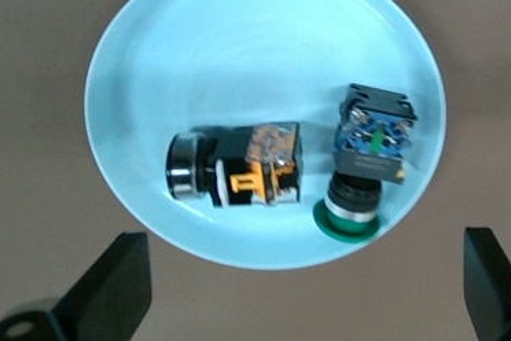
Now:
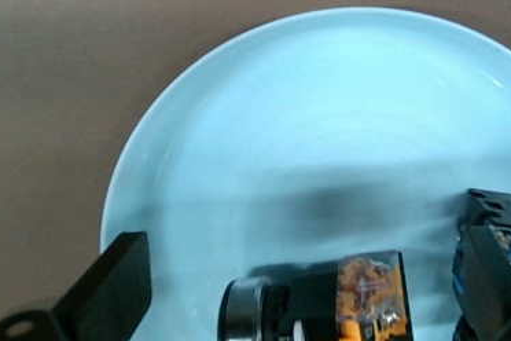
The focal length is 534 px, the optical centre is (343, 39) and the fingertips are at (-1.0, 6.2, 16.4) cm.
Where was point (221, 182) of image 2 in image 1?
[173, 64]
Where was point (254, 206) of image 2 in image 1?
[196, 85]
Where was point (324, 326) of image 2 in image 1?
[237, 163]
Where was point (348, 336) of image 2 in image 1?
[253, 171]
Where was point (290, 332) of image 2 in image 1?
[214, 165]
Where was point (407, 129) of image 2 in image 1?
[308, 39]
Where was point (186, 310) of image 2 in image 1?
[144, 149]
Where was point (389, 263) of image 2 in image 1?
[289, 129]
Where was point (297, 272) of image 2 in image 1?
[224, 131]
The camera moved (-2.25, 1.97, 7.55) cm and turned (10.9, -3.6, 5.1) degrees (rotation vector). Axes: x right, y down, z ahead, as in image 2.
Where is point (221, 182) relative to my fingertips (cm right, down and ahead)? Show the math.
In image 1: (173, 64)
Lens distortion: small
Corrected for the turn = (173, 64) rotated by (-10.9, 3.6, -5.1) degrees = (212, 180)
Shift in x = 212 - 221 = -9 px, too small to triangulate
Depth by eye ≈ 20.3 cm
Right of the camera = (x - centre x) × depth / focal length = (221 - 343) × 20.3 / 534 = -4.6 cm
Down from the camera = (y - centre y) × depth / focal length = (182 - 39) × 20.3 / 534 = 5.4 cm
From the fingertips = (right, down, depth) - fingertips = (-4.6, 5.4, 20.3) - (-1.0, 6.2, 16.4) = (-3.6, -0.8, 3.9) cm
Between the fingers? no
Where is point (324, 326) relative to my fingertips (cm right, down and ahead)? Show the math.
In image 1: (237, 163)
Lens distortion: small
Corrected for the turn = (237, 163) rotated by (-10.9, 3.6, -5.1) degrees = (282, 283)
Shift in y = 283 - 326 = -43 px
Pixels from centre = 283 - 39 = 244 px
Depth = (focal length × move down - pixels from centre × move ahead) / shift = (534 × 1.97 - 244 × 7.55) / (-43) = (1051.98 - 1842.2) / (-43) = -790.22 / (-43) = 18.4 cm
Right of the camera = (x - centre x) × depth / focal length = (324 - 343) × 18.4 / 534 = -0.7 cm
Down from the camera = (y - centre y) × depth / focal length = (326 - 39) × 18.4 / 534 = 9.9 cm
From the fingertips = (right, down, depth) - fingertips = (-0.7, 9.9, 18.4) - (-1.0, 6.2, 16.4) = (0.3, 3.7, 2.0) cm
Between the fingers? no
